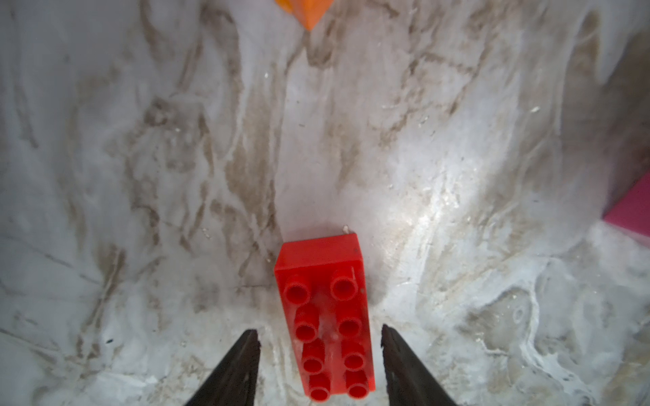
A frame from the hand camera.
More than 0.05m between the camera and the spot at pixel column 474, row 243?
Yep.

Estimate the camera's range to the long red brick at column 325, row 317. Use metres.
The camera is 0.086m from the long red brick at column 325, row 317.

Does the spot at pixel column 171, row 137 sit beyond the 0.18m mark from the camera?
Nope.

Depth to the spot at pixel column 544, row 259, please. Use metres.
The camera is 0.097m from the spot at pixel column 544, row 259.

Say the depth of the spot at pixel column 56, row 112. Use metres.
The depth is 0.083m.

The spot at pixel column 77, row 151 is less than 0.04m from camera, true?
Nope.

